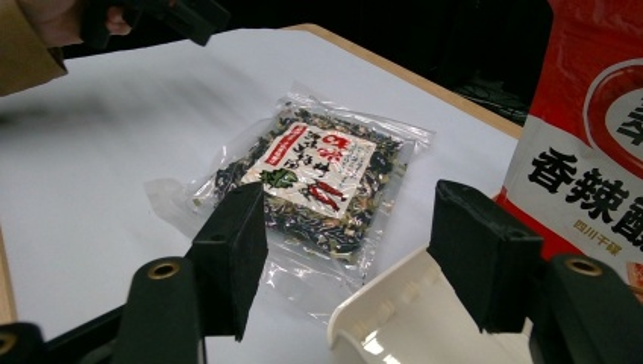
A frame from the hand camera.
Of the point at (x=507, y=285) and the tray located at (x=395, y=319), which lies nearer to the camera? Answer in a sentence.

Between the point at (x=507, y=285) and the tray located at (x=395, y=319), the lens is nearest to the point at (x=507, y=285).

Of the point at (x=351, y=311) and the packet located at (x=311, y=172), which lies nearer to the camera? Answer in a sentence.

Between the point at (x=351, y=311) and the packet located at (x=311, y=172), the lens is nearest to the point at (x=351, y=311).

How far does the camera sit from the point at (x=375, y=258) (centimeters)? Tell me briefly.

The point at (x=375, y=258) is at a depth of 26.9 centimeters.

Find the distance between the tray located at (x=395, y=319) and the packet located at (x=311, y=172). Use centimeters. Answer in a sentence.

The real-world distance between the tray located at (x=395, y=319) and the packet located at (x=311, y=172) is approximately 15.0 centimeters.

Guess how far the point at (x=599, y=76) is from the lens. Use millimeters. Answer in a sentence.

From the lens, the point at (x=599, y=76) is about 174 millimeters away.

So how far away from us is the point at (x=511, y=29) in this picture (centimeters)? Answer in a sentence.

The point at (x=511, y=29) lies at roughly 182.1 centimeters from the camera.

